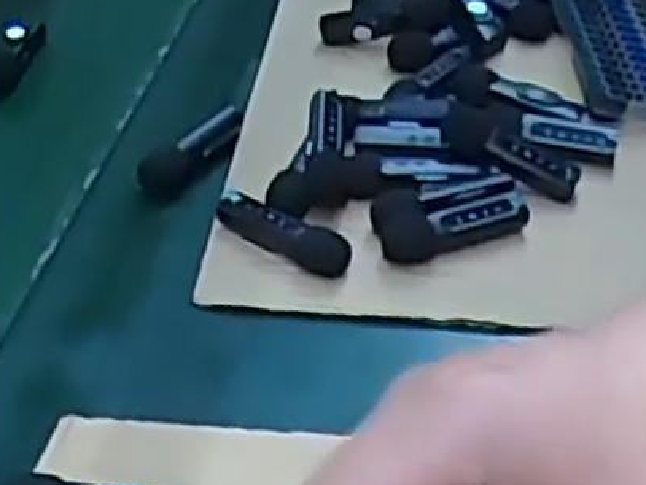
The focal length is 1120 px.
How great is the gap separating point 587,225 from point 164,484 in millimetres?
229

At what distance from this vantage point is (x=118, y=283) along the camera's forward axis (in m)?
0.469

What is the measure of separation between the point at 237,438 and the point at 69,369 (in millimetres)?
79

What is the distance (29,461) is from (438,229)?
7.64 inches

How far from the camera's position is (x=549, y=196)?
504 millimetres

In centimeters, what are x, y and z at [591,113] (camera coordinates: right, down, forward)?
(12.7, -6.1, 54.4)

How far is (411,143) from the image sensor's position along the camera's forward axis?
526mm

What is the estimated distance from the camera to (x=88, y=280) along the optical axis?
18.53 inches

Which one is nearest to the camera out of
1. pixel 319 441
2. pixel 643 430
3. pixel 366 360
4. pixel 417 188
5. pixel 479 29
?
pixel 643 430

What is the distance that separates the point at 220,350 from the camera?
448 mm

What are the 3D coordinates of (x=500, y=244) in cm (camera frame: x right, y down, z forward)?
(7.7, 0.1, 49.0)

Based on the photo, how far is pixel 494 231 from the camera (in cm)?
48.4

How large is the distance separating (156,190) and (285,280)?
79 millimetres

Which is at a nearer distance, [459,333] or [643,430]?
[643,430]

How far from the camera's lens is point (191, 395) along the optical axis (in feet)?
1.407

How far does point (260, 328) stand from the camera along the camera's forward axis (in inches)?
17.96

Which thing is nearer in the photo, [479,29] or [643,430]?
[643,430]

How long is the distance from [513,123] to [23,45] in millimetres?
273

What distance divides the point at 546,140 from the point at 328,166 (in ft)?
0.348

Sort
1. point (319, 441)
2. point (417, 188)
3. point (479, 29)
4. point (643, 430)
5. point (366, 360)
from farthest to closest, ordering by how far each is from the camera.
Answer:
point (479, 29) > point (417, 188) > point (366, 360) > point (319, 441) > point (643, 430)

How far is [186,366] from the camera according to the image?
440 millimetres

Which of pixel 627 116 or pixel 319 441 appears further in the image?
pixel 627 116

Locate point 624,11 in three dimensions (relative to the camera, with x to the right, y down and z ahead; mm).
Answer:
(159, -120, 608)
